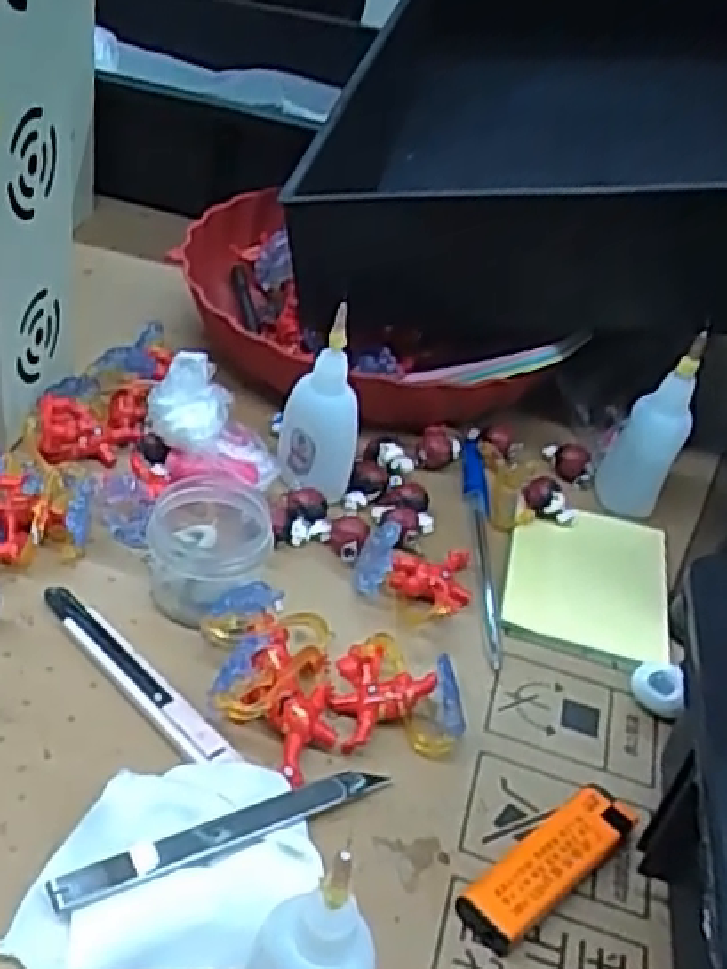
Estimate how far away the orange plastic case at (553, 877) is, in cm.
36.2
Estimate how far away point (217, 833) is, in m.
0.353
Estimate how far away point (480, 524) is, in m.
0.495
